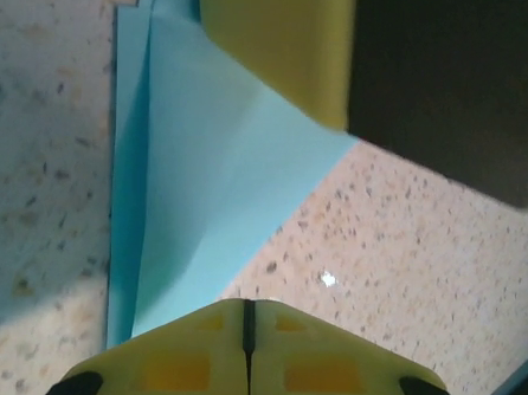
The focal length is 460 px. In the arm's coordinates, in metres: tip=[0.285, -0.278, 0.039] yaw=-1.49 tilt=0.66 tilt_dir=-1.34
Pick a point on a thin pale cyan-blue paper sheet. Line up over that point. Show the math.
Thin pale cyan-blue paper sheet: pixel (218, 160)
Going straight down, the gripper lands at: (182, 260)
Offset right in the picture ≈ 0.011 m
Offset up in the picture ≈ 0.024 m
Picture right, in the arm's axes = (cos(yaw), sin(yaw)) = (cos(-1.49), sin(-1.49)) = (0.081, -0.997)
Picture up, in the arm's axes = (-sin(yaw), cos(yaw)) = (0.997, 0.081)
Move = offset right × picture right + offset up × picture up = 0.011 × (0.081, -0.997) + 0.024 × (0.997, 0.081) = (0.025, -0.009) m
New position = tip + move = (0.285, -0.278) + (0.025, -0.009) = (0.310, -0.287) m
Length of the move = √(0.025² + (-0.009)²) = 0.027 m
Lined up before moving (within 0.02 m)? 0.027 ≥ 0.02, so no
